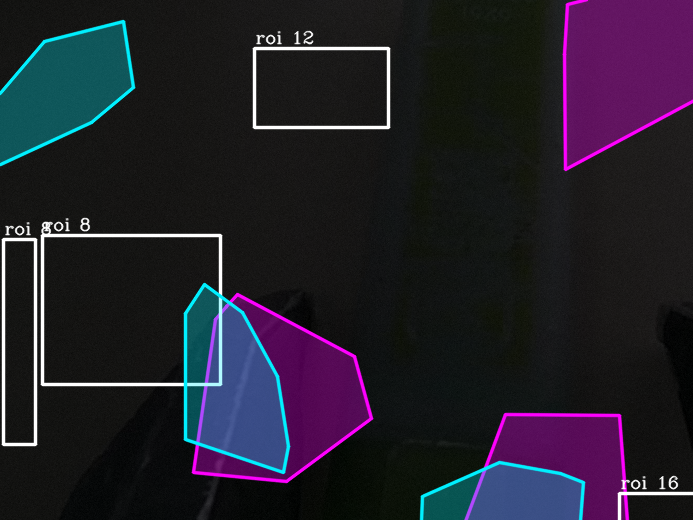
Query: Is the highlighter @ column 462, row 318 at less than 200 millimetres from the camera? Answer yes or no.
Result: Yes.
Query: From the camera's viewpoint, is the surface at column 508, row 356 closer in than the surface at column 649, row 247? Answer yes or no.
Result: Yes.
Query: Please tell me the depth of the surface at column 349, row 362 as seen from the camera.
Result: 92 millimetres.
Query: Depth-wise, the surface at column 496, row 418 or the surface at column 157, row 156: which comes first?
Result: The surface at column 496, row 418.
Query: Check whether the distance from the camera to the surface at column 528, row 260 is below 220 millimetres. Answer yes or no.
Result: Yes.
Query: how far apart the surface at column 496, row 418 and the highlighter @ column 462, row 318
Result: 12 millimetres.
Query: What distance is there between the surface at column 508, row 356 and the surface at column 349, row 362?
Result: 18 millimetres.
